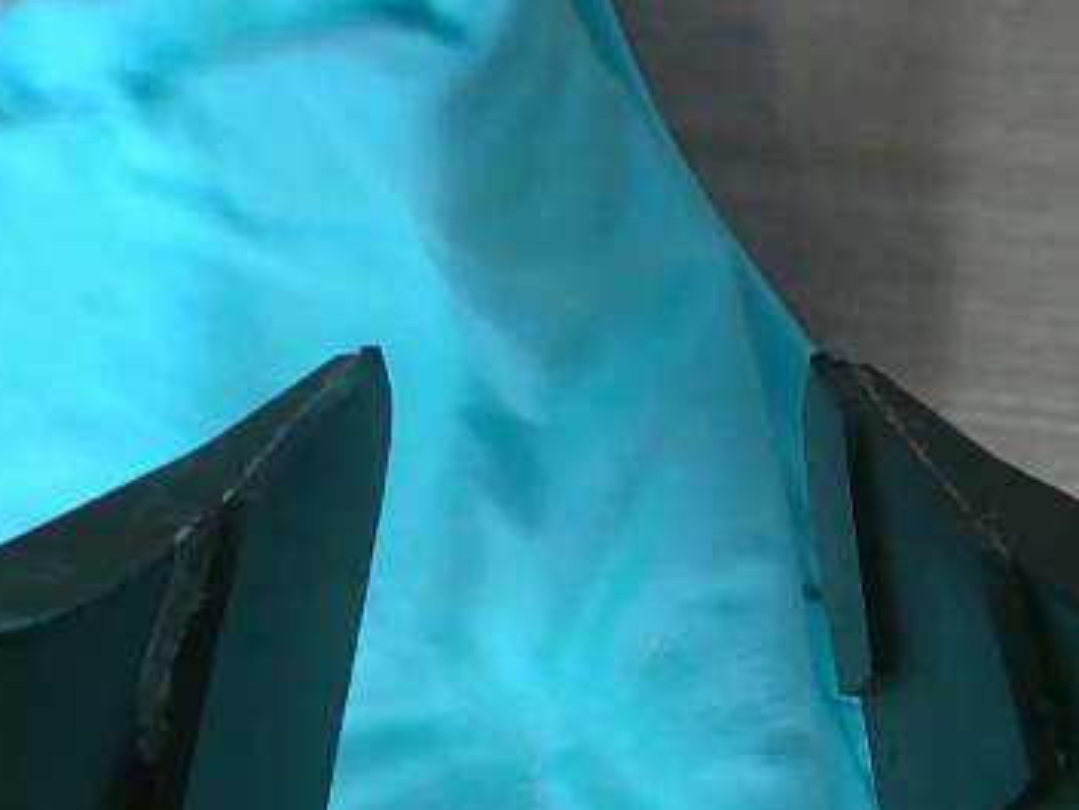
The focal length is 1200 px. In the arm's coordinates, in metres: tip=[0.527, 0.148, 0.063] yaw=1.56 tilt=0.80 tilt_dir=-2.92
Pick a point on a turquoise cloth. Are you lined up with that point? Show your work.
Turquoise cloth: pixel (19, 258)
Where the gripper would land if lowered vertically: (635, 351)
Offset right in the image: about -0.102 m
Offset up in the image: about 0.010 m
Image right, in the arm's axes = (cos(yaw), sin(yaw)) = (cos(1.56), sin(1.56)) = (0.011, 1.000)
Image up, in the arm's axes = (-sin(yaw), cos(yaw)) = (-1.000, 0.011)
Move = offset right * image right + offset up * image up = -0.102 * (0.011, 1.000) + 0.010 * (-1.000, 0.011) = (-0.011, -0.102) m
New position = tip + move = (0.527, 0.148) + (-0.011, -0.102) = (0.516, 0.046) m
Distance to move = sqrt((-0.011)^2 + (-0.102)^2) = 0.103 m
Lined up (within 0.02 m)? 0.103 >= 0.02, so no
